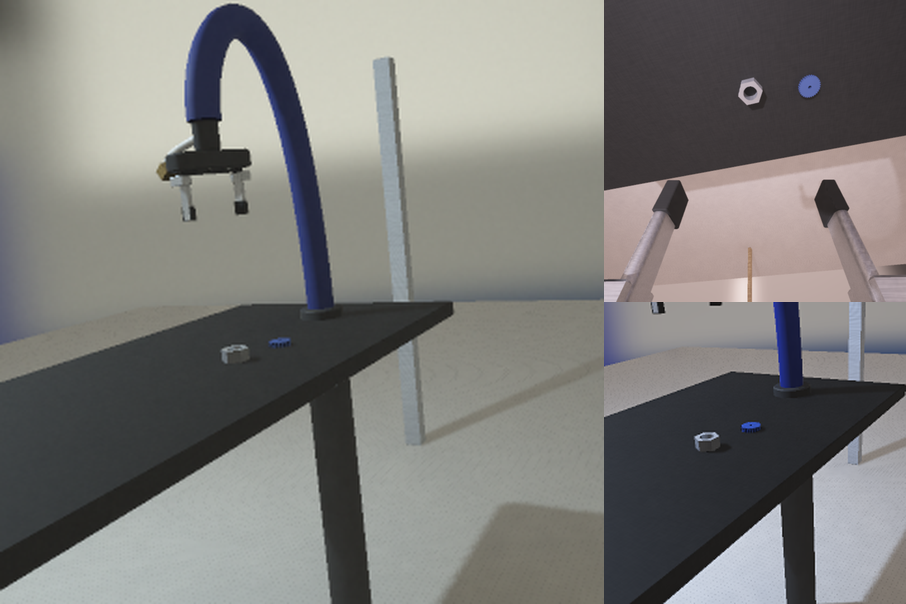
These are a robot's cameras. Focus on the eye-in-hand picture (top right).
(1) Let me know whether the nut at pixel column 750, row 98 is farther from the camera than 70 cm.
Solution: No.
(2) Let me know whether the gear at pixel column 807, row 83 is farther from the camera than 50 cm.
Solution: No.
(3) Let me know whether the spot at pixel column 673, row 107 is farther from the camera than 19 cm.
Solution: Yes.
(4) Let me know whether the spot at pixel column 671, row 5 is farther from the camera than 40 cm.
Solution: No.
(5) Let me know whether the spot at pixel column 768, row 163 is farther from the camera than 67 cm.
Solution: Yes.
